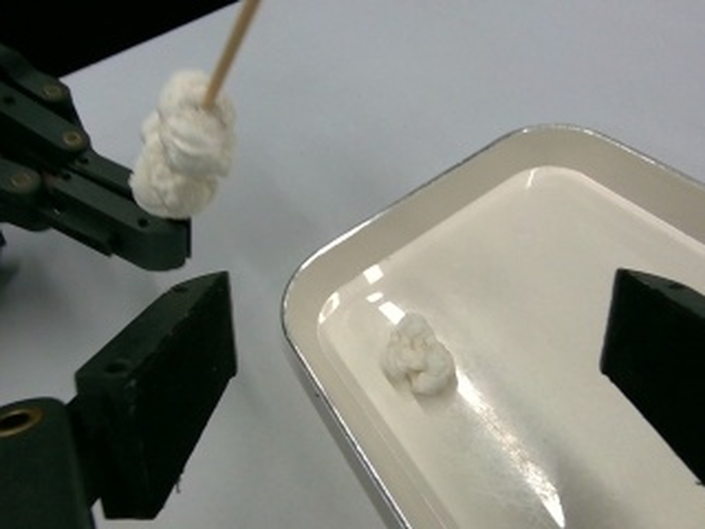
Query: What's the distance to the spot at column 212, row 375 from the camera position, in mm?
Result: Its depth is about 85 millimetres.
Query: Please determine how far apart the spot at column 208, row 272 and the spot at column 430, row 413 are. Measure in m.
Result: That's roughly 0.124 metres.
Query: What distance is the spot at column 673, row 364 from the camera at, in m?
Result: Roughly 0.076 metres from the viewpoint.
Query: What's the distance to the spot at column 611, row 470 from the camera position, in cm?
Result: 13.0 centimetres.
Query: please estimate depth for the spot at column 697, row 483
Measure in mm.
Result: It's about 122 millimetres away.
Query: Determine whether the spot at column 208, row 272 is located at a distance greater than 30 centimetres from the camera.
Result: Nope.
